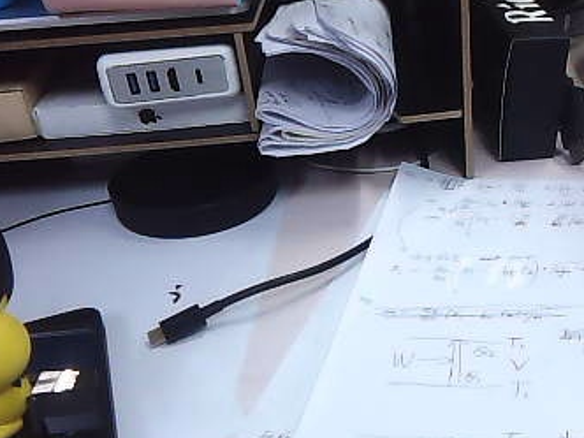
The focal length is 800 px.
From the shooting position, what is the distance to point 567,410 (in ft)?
0.99

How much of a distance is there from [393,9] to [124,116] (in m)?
0.19

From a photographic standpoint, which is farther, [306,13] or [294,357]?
[306,13]

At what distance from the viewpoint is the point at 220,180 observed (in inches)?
19.15

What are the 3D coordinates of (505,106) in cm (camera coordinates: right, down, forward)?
(13.0, -6.9, 47.9)

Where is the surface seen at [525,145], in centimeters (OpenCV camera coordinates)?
(14.6, -4.7, 49.1)

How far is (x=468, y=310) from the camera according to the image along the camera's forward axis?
0.37 meters

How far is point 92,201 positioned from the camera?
0.53 m

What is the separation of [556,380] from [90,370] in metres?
0.20

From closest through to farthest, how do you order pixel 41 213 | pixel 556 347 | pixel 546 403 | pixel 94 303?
pixel 546 403 → pixel 556 347 → pixel 94 303 → pixel 41 213

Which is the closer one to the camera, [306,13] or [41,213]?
[306,13]

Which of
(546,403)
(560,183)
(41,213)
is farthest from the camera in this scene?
(41,213)

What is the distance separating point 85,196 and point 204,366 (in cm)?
21.1

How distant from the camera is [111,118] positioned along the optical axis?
499mm

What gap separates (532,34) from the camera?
0.46 metres

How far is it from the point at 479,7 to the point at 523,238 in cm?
19.0

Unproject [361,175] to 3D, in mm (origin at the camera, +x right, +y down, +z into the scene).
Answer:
(44, -28, 509)

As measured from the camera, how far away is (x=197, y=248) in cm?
45.6

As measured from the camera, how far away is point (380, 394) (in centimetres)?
32.7

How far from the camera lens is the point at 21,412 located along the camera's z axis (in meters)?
0.33

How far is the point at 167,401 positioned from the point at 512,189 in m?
0.24

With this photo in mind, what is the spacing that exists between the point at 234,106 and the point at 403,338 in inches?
7.71

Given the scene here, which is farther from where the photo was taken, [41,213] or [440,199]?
[41,213]
